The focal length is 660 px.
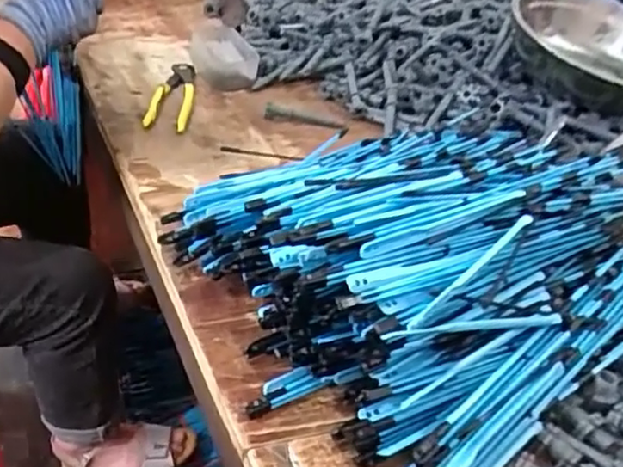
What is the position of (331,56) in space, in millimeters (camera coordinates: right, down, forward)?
(18, -236, 942)

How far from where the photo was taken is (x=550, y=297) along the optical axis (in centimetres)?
52.9

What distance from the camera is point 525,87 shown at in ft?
3.061

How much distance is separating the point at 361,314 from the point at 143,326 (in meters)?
1.093

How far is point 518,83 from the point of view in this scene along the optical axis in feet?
3.078

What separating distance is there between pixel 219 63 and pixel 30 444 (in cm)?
84.2

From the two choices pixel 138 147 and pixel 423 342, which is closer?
pixel 423 342

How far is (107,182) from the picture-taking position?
1.440m

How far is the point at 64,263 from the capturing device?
753 millimetres

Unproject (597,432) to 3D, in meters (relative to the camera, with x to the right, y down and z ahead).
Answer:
(0.181, 0.133, 0.481)

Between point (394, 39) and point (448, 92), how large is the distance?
13.0 cm

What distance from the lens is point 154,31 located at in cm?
100.1

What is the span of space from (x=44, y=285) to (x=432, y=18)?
62.6 centimetres

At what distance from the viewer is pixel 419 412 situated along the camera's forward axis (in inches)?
17.73

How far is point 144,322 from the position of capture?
144.9cm

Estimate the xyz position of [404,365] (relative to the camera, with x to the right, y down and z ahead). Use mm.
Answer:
(57, 88, 456)

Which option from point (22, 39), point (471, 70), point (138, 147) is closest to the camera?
point (22, 39)

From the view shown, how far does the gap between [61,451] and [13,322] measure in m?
0.352

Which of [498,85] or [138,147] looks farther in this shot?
[498,85]

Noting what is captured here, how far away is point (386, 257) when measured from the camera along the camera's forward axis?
46.4 cm

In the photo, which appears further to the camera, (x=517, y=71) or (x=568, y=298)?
(x=517, y=71)

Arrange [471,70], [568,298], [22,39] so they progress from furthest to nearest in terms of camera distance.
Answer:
[471,70]
[22,39]
[568,298]

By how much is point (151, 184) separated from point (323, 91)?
0.324 m
